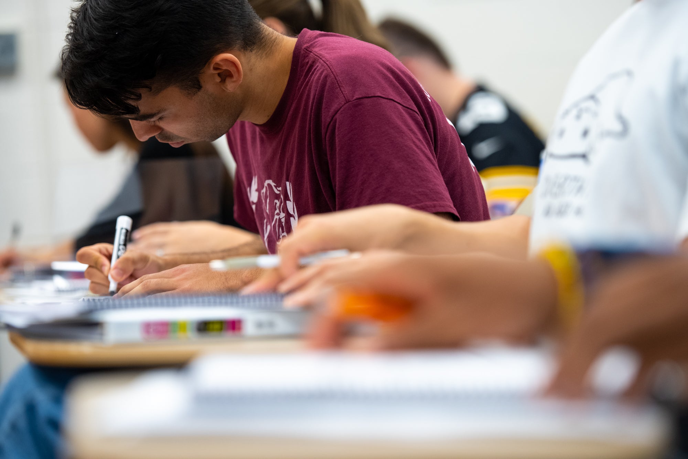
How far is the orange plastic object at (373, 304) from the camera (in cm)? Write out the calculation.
Edges: (334, 304), (411, 309)
Actual size across the line of sight ≈ 6.8 cm
Apparent size = √((411 − 334)² + (309 − 304)²) = 77 px
Focal length ≈ 1970 px
Depth = focal length × actual size / apparent size = 1970 × 6.8 / 77 = 174.0 cm
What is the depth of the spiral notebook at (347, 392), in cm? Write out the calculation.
Edges: (97, 407), (660, 414)
Actual size across the line of sight ≈ 38.9 cm
Apparent size = √((660 − 97)² + (414 − 407)²) = 563 px
Depth = focal length × actual size / apparent size = 1970 × 38.9 / 563 = 136.1 cm
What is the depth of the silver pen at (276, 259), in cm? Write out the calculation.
Edges: (209, 264), (346, 255)
Actual size across the line of sight ≈ 13.7 cm
Apparent size = √((346 − 209)² + (264 − 255)²) = 137 px
Depth = focal length × actual size / apparent size = 1970 × 13.7 / 137 = 197.0 cm
